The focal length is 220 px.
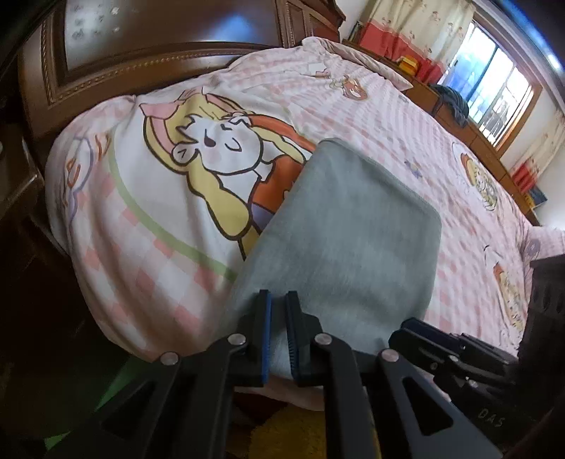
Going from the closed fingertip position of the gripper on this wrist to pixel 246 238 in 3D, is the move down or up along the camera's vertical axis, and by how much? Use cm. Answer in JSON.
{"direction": "up", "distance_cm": 3.7}

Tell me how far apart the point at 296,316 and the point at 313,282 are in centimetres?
3.7

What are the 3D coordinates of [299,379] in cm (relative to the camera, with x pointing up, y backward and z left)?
(-4.6, -6.2, -0.9)

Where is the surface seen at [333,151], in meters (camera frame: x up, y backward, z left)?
(0.080, -0.175, -0.053)

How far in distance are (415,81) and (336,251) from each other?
2382mm

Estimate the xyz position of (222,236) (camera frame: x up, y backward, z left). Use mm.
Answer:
(4, -147, 36)

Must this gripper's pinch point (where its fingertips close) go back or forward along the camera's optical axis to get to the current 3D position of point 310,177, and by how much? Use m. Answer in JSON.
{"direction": "forward", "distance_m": 0.024}

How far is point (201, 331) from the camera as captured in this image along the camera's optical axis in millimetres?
127

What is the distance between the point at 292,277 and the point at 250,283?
25mm

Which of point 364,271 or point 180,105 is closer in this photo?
point 364,271

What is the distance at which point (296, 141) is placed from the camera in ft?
0.825

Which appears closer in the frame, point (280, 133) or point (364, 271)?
point (364, 271)

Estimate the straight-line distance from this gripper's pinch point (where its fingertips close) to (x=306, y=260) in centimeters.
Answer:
3.1

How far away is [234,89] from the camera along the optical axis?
288mm

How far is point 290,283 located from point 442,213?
38.3 centimetres

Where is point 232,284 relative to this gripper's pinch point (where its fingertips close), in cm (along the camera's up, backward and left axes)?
(0.7, -0.5, 2.6)

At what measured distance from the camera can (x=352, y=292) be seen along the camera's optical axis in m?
0.130

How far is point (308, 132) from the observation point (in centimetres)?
27.6

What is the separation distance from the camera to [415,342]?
107mm

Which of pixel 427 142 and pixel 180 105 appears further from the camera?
pixel 427 142

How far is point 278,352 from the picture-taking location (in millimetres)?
110

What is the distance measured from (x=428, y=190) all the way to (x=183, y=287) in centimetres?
45.1

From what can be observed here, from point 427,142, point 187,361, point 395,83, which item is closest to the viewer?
point 187,361

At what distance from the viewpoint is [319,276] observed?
0.129m

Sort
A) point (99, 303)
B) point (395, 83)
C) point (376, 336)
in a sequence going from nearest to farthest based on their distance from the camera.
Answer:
point (376, 336) → point (99, 303) → point (395, 83)

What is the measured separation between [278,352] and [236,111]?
27.5 centimetres

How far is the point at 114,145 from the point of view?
0.472 feet
